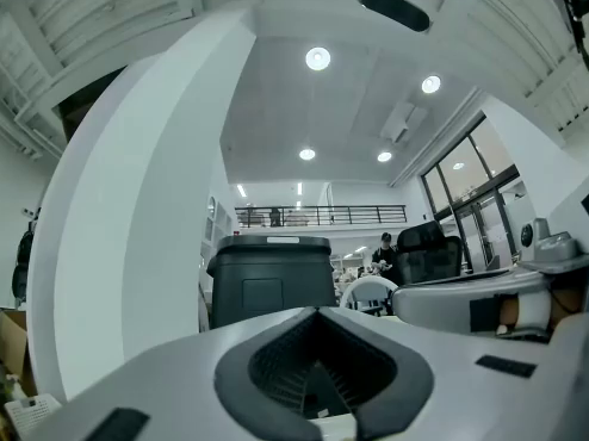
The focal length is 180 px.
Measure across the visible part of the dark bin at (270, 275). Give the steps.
Actual size ≈ 48.7 cm
Edge pixels: (214, 282), (332, 271)
Apparent size = √((332 − 214)² + (282 − 271)²) = 119 px
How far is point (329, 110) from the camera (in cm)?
439.7
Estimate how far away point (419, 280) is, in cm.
103.4
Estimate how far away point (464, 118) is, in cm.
381.1
